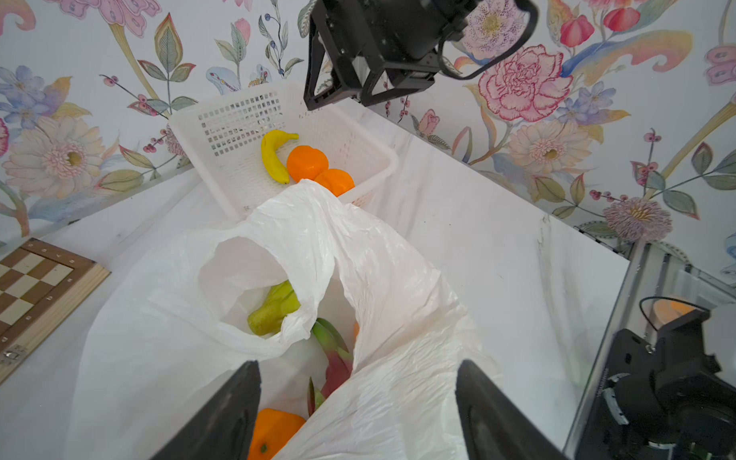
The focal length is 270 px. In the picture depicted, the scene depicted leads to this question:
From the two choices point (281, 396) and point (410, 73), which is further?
point (281, 396)

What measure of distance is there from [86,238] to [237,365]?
16.91 inches

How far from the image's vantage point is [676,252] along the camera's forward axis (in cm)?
49.2

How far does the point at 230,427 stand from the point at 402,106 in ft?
2.526

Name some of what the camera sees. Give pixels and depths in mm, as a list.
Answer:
- untied bag (394, 261): 281 mm

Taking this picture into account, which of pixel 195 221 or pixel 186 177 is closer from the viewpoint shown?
pixel 195 221

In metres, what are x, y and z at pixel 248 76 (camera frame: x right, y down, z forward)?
(-0.266, -0.318, 0.581)

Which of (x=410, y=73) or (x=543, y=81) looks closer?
(x=410, y=73)

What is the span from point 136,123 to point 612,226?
3.018ft

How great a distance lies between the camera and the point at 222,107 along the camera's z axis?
1.669 ft

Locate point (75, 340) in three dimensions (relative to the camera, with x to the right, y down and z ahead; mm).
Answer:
(-375, 132, 334)

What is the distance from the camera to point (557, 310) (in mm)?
414

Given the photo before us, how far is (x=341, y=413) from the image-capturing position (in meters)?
0.229

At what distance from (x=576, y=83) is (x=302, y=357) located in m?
0.597

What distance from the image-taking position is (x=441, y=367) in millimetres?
232

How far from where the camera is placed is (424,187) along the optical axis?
0.554m

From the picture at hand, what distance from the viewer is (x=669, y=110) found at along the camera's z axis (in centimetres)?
41.1

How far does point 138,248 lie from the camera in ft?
1.374
